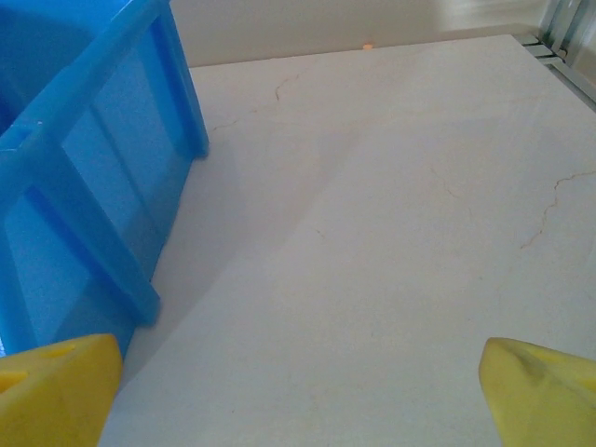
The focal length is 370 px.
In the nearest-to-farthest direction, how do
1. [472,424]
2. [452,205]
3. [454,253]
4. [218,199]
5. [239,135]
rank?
[472,424] → [454,253] → [452,205] → [218,199] → [239,135]

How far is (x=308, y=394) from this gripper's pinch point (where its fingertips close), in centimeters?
7.8

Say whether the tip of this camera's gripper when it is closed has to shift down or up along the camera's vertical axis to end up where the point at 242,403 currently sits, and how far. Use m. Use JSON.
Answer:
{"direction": "down", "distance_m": 0.045}

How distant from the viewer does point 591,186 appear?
0.746ft

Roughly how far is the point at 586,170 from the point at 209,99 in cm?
30.0

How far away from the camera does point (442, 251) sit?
0.204 m

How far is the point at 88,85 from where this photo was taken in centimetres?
13.6

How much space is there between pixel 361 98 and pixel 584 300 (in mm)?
221

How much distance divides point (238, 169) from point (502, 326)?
19.0 centimetres

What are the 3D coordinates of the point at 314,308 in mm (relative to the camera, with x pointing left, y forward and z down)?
(-9, 187, 44)

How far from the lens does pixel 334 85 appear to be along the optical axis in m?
0.338

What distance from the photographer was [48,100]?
123 mm

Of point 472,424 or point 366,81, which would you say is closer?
point 472,424

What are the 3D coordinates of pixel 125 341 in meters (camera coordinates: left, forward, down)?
(0.083, 0.176, 0.057)

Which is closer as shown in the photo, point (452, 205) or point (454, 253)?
point (454, 253)

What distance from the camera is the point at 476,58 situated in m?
0.352

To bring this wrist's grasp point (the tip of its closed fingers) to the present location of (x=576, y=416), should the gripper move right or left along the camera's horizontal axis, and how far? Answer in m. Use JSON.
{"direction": "right", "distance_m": 0.048}

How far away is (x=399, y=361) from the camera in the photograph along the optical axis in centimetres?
16.5

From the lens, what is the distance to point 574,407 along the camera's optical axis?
0.065 meters

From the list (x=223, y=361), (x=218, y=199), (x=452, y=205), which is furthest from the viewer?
(x=218, y=199)

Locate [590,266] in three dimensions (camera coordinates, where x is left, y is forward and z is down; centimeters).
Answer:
(-15.4, 19.0, 2.3)

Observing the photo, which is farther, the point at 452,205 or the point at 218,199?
the point at 218,199

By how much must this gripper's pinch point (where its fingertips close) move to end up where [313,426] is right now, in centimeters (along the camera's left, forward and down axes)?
(-0.6, 5.7, 5.1)

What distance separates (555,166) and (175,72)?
0.255m

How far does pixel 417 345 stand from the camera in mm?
170

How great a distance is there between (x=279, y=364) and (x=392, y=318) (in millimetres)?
59

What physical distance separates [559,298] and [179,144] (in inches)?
9.45
